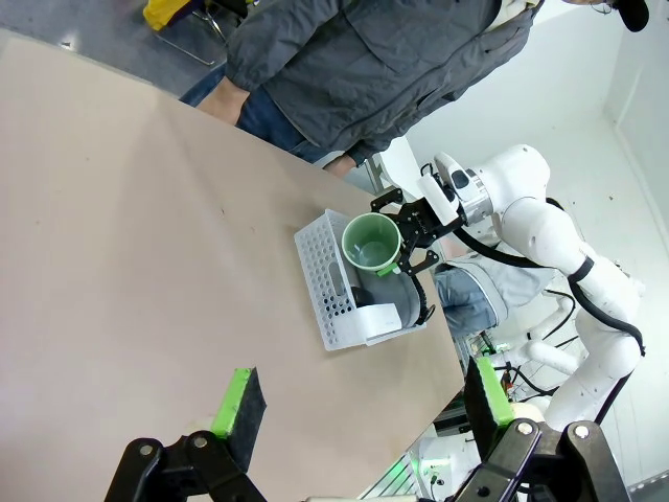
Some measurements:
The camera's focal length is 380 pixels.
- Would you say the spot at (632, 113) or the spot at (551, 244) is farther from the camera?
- The spot at (632, 113)
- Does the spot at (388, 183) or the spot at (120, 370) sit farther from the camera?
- The spot at (388, 183)
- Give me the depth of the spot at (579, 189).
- Around 2.8 metres
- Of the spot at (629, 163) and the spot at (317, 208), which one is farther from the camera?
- The spot at (629, 163)
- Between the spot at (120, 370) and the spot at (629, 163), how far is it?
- Around 3.6 metres
